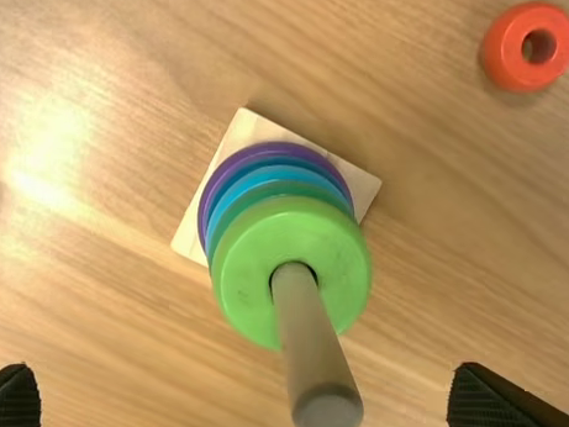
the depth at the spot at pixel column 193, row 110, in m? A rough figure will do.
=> 0.26 metres.
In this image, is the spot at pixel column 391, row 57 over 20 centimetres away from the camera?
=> yes
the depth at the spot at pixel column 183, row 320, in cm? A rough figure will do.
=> Looks like 28 centimetres.
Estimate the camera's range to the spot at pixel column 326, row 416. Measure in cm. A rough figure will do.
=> About 9 centimetres.
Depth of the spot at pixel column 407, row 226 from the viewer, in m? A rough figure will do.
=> Approximately 0.28 metres.
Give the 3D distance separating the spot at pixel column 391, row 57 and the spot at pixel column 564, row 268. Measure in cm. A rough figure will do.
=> Around 16 centimetres.
